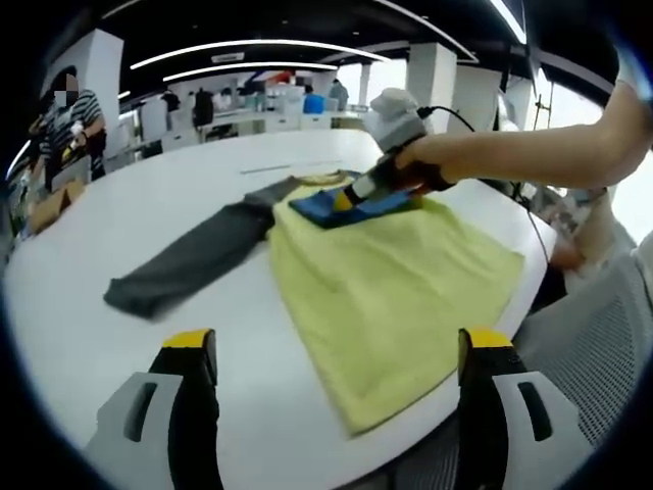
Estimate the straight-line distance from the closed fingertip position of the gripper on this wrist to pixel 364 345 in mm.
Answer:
68

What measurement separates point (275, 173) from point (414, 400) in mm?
507

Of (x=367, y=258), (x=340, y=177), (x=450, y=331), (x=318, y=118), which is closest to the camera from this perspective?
(x=450, y=331)

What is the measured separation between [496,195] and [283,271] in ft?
2.190

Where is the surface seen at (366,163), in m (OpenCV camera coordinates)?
(0.091, -0.225, 0.592)

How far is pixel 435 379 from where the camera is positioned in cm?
14.2

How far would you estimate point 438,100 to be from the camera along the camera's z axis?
304.9 centimetres

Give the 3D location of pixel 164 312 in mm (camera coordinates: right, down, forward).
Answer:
(-185, 77, 171)

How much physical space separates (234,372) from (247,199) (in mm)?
291

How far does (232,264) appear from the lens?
0.240 metres

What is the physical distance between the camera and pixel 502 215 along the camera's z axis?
41.9cm

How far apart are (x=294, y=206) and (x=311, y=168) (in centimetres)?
22.5

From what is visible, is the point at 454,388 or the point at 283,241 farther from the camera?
the point at 283,241

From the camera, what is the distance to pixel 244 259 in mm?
250

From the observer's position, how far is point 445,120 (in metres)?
3.337

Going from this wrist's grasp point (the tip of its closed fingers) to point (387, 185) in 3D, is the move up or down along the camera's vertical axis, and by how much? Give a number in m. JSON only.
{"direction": "up", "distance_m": 0.120}

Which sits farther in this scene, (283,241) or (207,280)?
(283,241)

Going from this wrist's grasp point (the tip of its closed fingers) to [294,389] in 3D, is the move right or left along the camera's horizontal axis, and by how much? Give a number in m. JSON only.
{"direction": "left", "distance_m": 0.029}

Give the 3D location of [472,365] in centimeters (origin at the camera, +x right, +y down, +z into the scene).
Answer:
(5.7, 5.2, 6.6)

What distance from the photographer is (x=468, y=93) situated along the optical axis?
297.0 cm

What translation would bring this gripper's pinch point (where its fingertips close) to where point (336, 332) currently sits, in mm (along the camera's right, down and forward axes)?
(3, 30, 57)

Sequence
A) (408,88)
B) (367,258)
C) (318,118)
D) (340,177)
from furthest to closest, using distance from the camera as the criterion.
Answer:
(408,88), (318,118), (340,177), (367,258)

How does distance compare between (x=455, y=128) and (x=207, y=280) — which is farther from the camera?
(x=455, y=128)

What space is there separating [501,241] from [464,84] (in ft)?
15.648

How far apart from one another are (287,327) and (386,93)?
28.0cm

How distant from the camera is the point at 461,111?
3.273 m

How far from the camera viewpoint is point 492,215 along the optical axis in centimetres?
40.9
